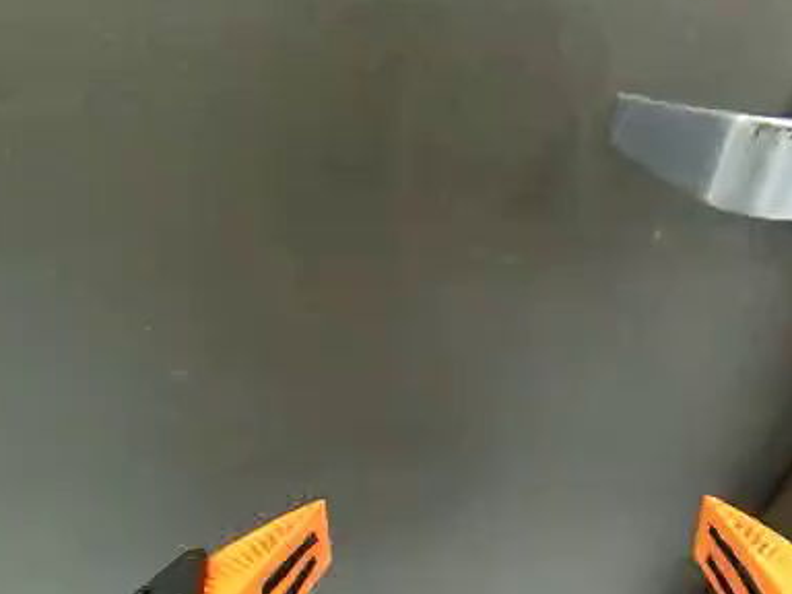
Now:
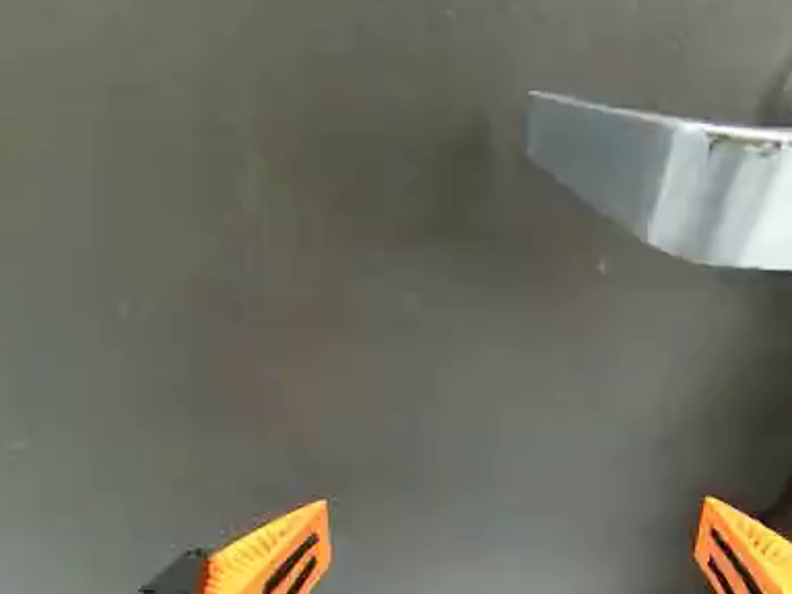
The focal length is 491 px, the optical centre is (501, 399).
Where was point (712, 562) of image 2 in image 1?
on the gripper
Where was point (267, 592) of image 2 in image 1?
on the gripper
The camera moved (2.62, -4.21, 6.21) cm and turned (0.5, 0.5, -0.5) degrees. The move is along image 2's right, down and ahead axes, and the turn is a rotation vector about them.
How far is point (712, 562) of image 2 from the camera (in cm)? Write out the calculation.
Match in image 1: it moves with the camera, so can't triangulate
Estimated depth ~ 17.2 cm
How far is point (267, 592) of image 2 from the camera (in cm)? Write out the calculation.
Match in image 1: it moves with the camera, so can't triangulate
Estimated depth ~ 14.5 cm
